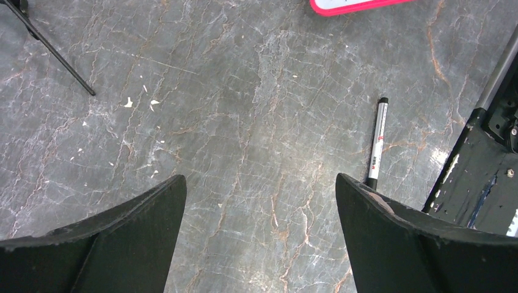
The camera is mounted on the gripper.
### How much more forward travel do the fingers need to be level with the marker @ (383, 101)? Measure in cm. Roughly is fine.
16 centimetres

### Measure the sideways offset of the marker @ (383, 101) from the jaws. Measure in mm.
right: 149 millimetres

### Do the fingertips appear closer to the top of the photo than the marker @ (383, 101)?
no

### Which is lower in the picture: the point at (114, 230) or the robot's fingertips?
the point at (114, 230)

